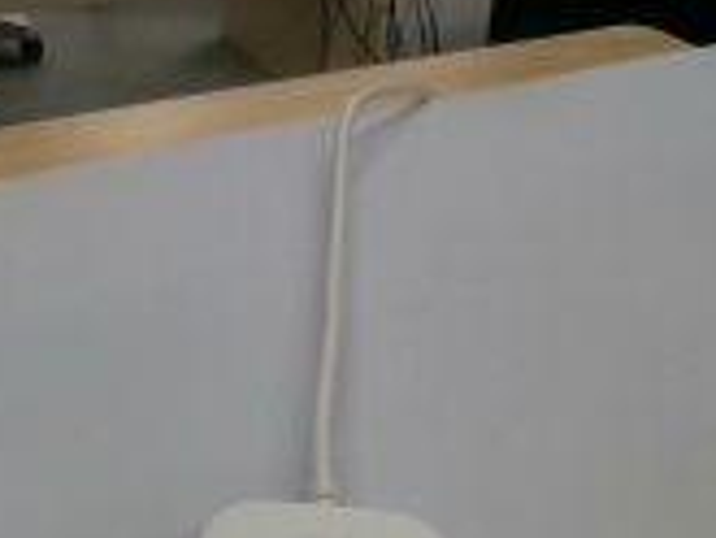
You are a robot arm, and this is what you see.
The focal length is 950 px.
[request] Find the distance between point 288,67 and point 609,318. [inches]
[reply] 62.7
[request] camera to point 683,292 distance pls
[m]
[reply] 0.429
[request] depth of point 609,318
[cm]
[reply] 40.5
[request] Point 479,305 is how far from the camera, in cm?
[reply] 40.3
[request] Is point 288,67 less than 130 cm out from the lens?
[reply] no
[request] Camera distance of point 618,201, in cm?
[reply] 49.3
